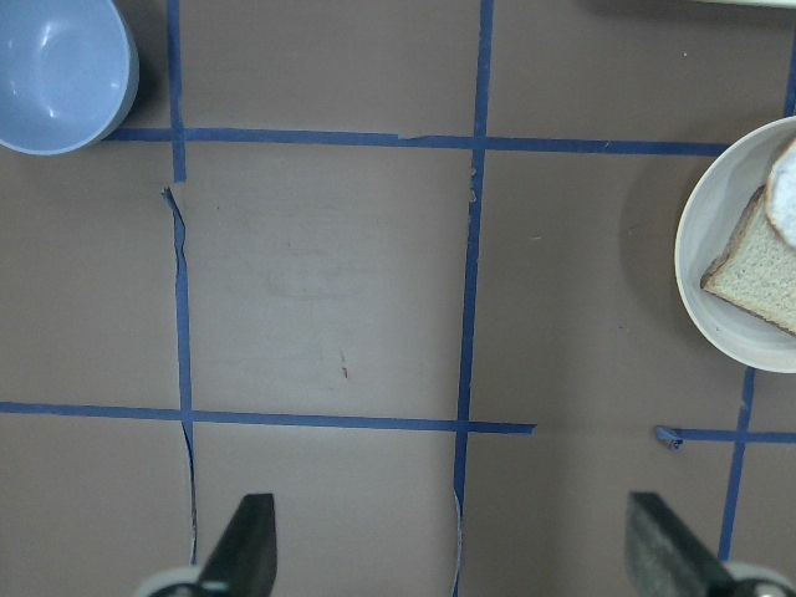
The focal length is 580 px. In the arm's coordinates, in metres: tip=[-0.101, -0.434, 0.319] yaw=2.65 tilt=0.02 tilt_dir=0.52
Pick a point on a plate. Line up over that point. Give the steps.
Plate: pixel (759, 345)
Where the gripper would land: (423, 315)
Offset right in the image ~ 0.275 m
Offset up in the image ~ -0.028 m
Image right, in the arm's axes = (cos(yaw), sin(yaw)) = (cos(2.65), sin(2.65)) = (-0.882, 0.472)
Image up, in the arm's axes = (-sin(yaw), cos(yaw)) = (-0.472, -0.882)
Move = offset right * image right + offset up * image up = 0.275 * (-0.882, 0.472) + (-0.028) * (-0.472, -0.882) = (-0.229, 0.154) m
New position = tip + move = (-0.101, -0.434) + (-0.229, 0.154) = (-0.330, -0.280) m
Distance to move = sqrt((-0.229)**2 + 0.154**2) = 0.276 m
Lined up to begin with (within 0.02 m)? 0.276 >= 0.02, so no
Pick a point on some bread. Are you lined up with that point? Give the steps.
Bread: pixel (753, 274)
Where the gripper would land: (423, 315)
Offset right in the image ~ 0.258 m
Offset up in the image ~ 0.033 m
Image right, in the arm's axes = (cos(yaw), sin(yaw)) = (cos(2.65), sin(2.65)) = (-0.882, 0.472)
Image up, in the arm's axes = (-sin(yaw), cos(yaw)) = (-0.472, -0.882)
Move = offset right * image right + offset up * image up = 0.258 * (-0.882, 0.472) + 0.033 * (-0.472, -0.882) = (-0.243, 0.093) m
New position = tip + move = (-0.101, -0.434) + (-0.243, 0.093) = (-0.344, -0.341) m
Distance to move = sqrt((-0.243)**2 + 0.093**2) = 0.260 m
Lined up (within 0.02 m)? 0.260 >= 0.02, so no
